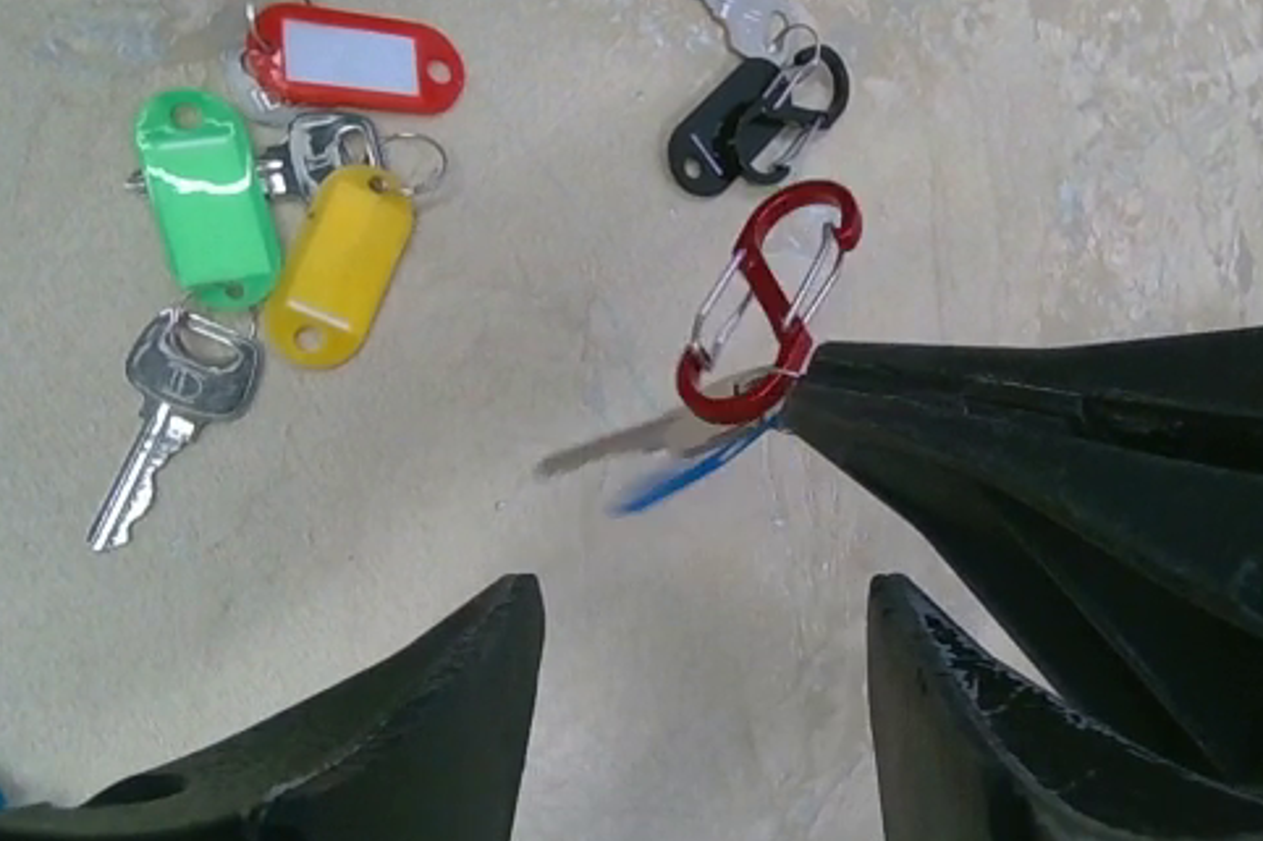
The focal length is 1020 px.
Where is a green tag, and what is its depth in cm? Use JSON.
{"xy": [208, 200], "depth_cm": 22.0}
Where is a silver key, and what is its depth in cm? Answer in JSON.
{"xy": [189, 391], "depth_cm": 21.9}
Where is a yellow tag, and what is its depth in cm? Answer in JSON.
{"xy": [341, 260], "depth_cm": 23.3}
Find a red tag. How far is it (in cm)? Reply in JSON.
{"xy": [318, 56], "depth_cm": 23.3}
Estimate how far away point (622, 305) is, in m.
0.27
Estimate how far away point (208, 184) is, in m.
0.22
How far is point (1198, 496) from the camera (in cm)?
10.7
